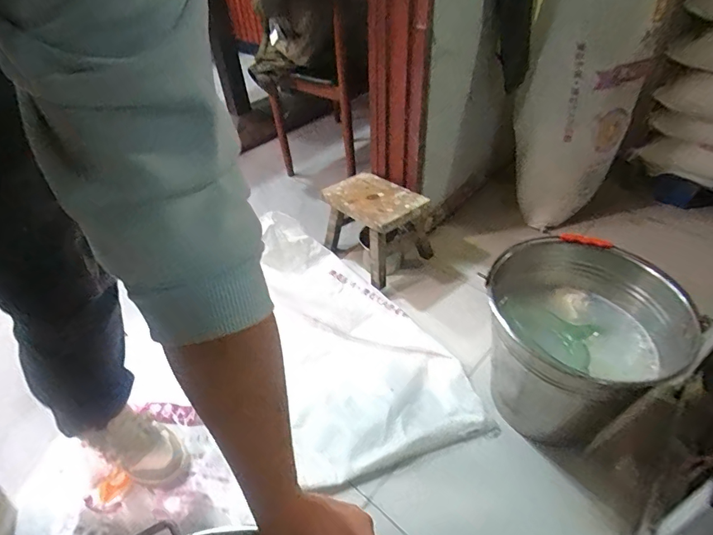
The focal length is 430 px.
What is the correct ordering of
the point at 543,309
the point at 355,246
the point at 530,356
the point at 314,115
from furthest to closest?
the point at 314,115 > the point at 355,246 > the point at 543,309 > the point at 530,356

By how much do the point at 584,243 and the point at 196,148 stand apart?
2.638 feet

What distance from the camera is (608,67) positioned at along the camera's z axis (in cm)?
101.9

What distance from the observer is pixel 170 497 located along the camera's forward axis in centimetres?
80.6

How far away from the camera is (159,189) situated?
24.2cm

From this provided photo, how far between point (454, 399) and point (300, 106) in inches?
50.76

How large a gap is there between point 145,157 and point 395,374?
2.659ft

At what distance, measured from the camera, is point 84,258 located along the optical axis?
1.867ft

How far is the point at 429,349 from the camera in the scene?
3.371 ft

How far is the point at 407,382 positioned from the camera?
0.954 meters

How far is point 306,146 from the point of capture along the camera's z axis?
5.756 ft

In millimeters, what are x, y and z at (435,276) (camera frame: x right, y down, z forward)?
(224, 25, 1235)

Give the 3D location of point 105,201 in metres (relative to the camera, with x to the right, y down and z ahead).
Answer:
(-0.139, -0.037, 0.240)

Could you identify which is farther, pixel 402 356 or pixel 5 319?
pixel 5 319

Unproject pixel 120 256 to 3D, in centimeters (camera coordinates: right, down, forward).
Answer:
(-13.9, -0.7, 25.6)

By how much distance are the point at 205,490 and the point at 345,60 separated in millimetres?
1072

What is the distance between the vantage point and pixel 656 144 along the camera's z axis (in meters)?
1.369

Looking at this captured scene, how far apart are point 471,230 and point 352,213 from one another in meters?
0.473

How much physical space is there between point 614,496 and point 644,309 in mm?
345

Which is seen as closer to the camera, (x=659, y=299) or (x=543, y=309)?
(x=659, y=299)

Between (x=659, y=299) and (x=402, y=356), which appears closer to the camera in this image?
(x=659, y=299)

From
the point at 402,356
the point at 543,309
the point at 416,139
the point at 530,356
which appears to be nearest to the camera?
the point at 530,356

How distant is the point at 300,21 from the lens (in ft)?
3.875
